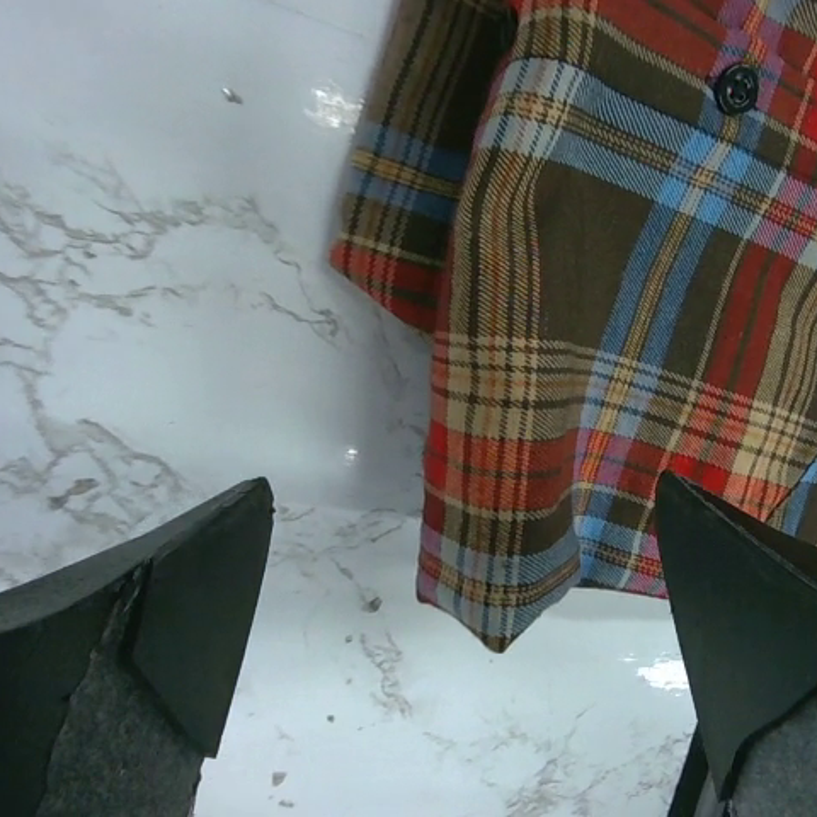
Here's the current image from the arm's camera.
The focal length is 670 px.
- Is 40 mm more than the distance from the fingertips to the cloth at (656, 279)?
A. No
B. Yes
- A
